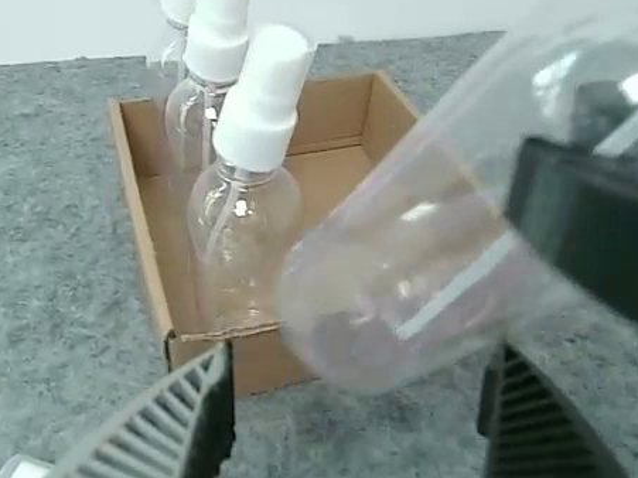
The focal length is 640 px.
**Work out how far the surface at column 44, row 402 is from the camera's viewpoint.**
27.0 cm from the camera.

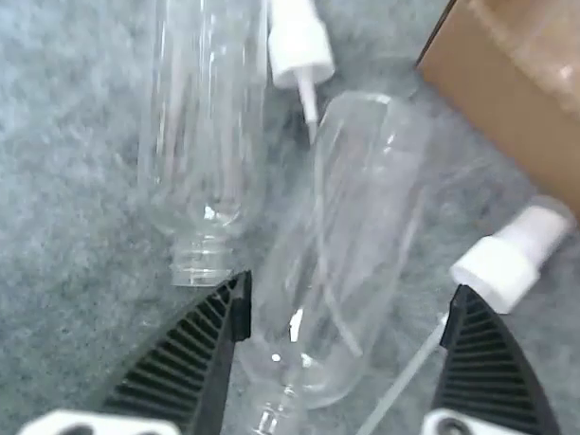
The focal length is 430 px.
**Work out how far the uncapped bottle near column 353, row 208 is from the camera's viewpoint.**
18.1 cm from the camera.

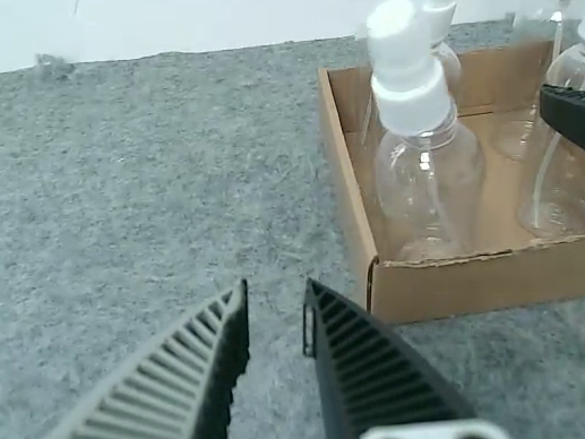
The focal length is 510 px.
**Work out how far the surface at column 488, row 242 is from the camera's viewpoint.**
29.7 cm from the camera.

